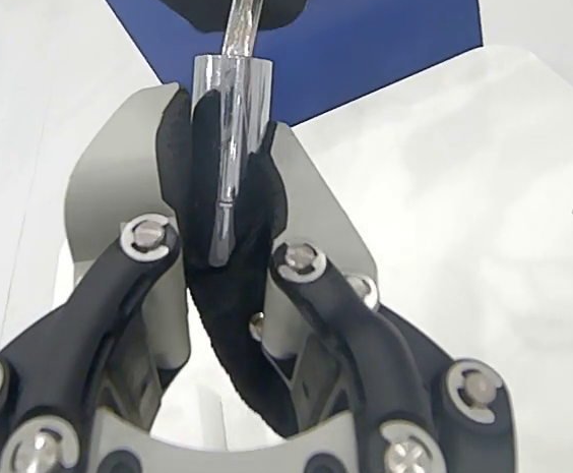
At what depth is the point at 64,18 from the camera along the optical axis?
2.526 m

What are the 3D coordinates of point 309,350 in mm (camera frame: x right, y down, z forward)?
(4, 19, 90)

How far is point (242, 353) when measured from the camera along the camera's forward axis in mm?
118

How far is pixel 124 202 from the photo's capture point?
0.095 meters

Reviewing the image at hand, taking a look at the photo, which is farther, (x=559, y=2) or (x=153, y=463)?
(x=559, y=2)

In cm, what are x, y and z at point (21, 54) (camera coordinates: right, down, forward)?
(-149.3, -100.0, 246.0)

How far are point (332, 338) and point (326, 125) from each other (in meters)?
0.501

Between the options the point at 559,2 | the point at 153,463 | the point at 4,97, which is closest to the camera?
the point at 153,463

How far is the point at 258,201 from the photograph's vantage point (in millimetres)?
111

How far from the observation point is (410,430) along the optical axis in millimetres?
70

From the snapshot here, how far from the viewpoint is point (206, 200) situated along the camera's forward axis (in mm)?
111

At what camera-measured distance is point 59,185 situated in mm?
1689

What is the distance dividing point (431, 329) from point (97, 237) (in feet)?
1.173

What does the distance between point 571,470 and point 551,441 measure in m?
0.018

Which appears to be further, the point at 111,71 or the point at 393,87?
the point at 111,71

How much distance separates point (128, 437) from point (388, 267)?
397 millimetres

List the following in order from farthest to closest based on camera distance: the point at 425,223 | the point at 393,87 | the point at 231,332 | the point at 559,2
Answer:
the point at 559,2
the point at 393,87
the point at 425,223
the point at 231,332

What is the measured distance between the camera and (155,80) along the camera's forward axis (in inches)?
73.01

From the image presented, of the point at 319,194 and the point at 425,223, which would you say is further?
the point at 425,223

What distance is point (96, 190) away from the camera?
0.093 meters

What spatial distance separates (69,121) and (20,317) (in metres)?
0.878

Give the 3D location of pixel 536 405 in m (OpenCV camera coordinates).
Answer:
(0.165, 0.110, 0.364)

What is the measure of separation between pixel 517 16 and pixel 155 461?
1.649 m
